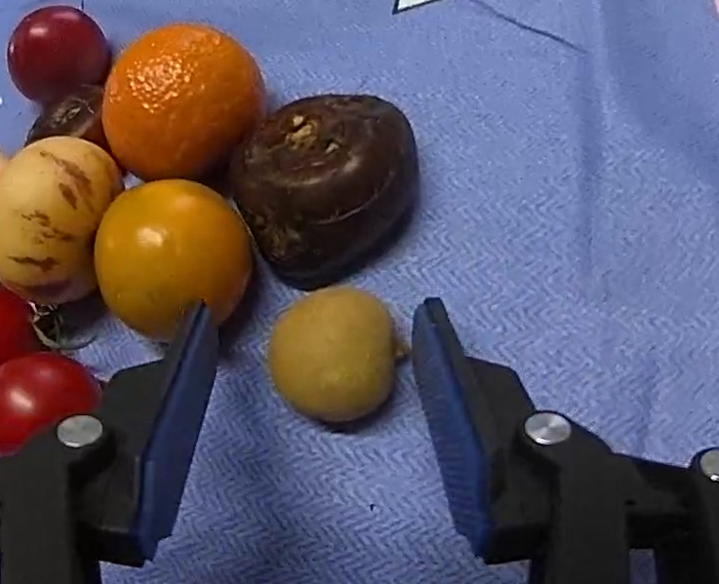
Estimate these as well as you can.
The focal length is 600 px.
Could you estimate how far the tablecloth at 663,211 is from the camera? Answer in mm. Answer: About 130 millimeters.
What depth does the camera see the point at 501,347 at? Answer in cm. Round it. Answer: Depth: 13 centimeters.
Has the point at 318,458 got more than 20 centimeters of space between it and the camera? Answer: No.
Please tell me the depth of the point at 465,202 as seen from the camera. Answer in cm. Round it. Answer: Somewhere near 15 centimeters.
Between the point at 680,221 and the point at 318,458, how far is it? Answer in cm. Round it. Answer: Close to 10 centimeters.
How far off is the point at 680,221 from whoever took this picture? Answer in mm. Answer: 128 millimeters, roughly.
